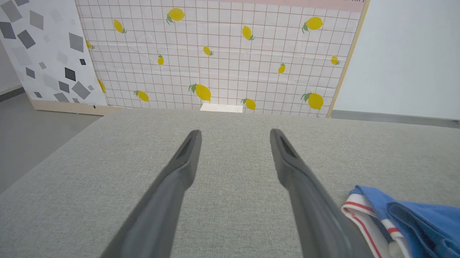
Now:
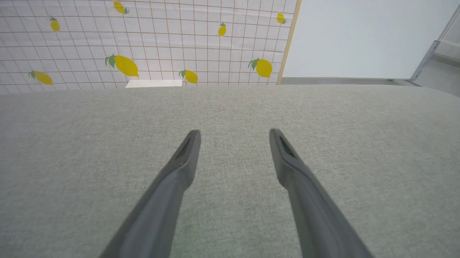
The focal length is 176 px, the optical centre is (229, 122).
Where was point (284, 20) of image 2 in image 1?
[337, 62]
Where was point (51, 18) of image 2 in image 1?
[159, 55]
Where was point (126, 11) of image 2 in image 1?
[211, 53]
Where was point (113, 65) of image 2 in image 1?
[193, 91]
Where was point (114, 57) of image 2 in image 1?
[196, 85]
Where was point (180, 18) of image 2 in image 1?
[249, 59]
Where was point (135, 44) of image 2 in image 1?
[212, 77]
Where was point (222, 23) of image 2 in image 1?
[282, 64]
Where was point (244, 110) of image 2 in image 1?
[309, 134]
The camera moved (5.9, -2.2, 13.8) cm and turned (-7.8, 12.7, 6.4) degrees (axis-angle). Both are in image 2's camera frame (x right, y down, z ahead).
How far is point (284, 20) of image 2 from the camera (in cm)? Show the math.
In image 1: (337, 62)
Lens distortion: small
Without the rotation = (337, 62) rotated by (7.8, -12.7, -6.4) degrees = (286, 32)
Parallax in y = 32 - 20 = 12 px
Pixels from centre = 32 - 122 = -90 px
Depth = (focal length × move down - pixels from centre × move ahead) / parallax = (176 × (-2.2) - (-90) × 13.8) / 12 = (-387.2 - (-1242)) / 12 = 854.8 / 12 = 71.2 cm
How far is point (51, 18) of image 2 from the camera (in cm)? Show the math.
In image 1: (159, 55)
Lens distortion: too large to triangulate
Estimated depth ≈ 57.2 cm
